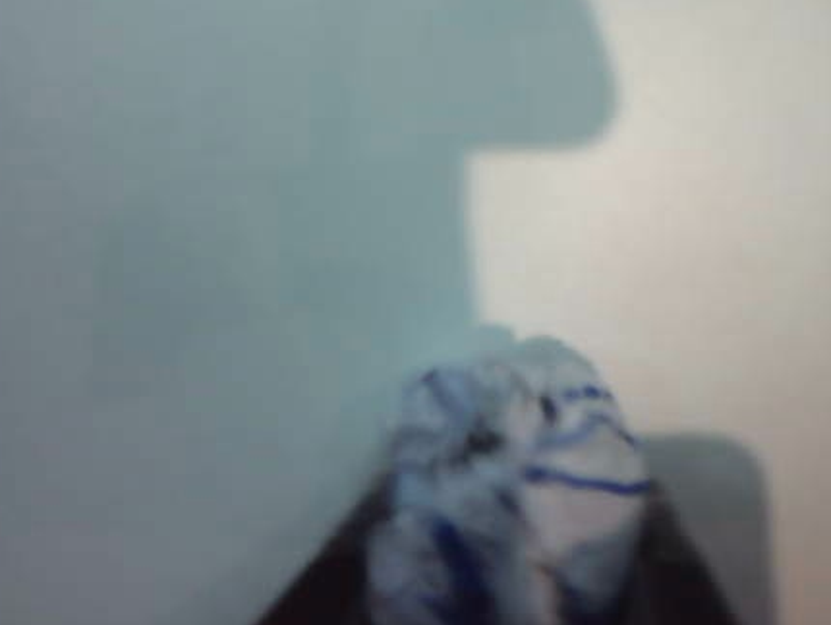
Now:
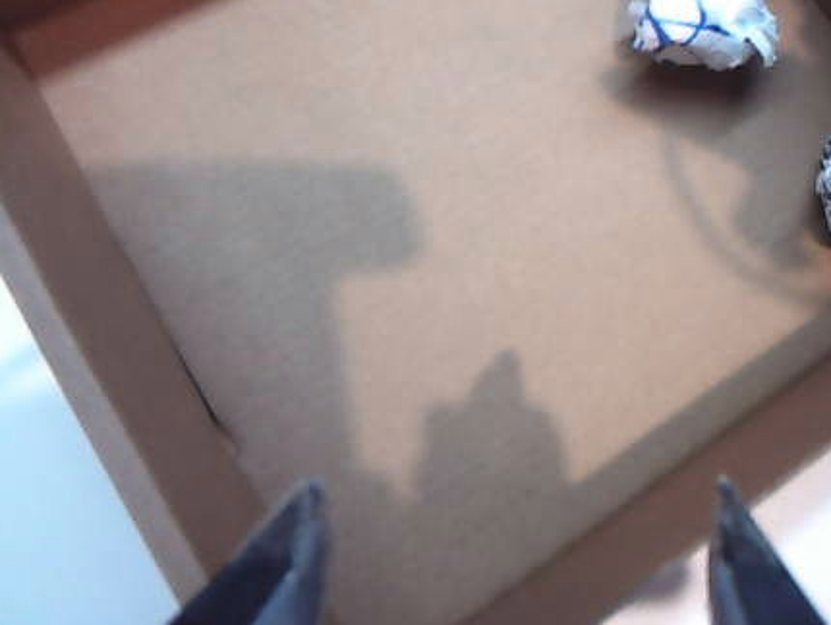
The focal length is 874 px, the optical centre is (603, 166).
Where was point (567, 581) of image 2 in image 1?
out of view
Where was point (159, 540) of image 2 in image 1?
out of view
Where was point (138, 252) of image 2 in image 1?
out of view
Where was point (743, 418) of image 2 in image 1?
out of view
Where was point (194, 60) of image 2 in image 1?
out of view
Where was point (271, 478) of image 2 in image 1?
out of view
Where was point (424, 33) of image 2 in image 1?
out of view
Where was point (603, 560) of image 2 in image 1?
out of view
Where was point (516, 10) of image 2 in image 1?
out of view
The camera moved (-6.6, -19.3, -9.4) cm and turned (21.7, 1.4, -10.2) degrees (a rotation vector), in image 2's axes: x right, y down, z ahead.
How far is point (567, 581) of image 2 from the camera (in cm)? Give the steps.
Same point in image 1: out of view, so can't triangulate
Estimated depth ~ 19.0 cm
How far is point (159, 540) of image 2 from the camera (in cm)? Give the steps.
Same point in image 1: out of view, so can't triangulate
Estimated depth ~ 14.9 cm
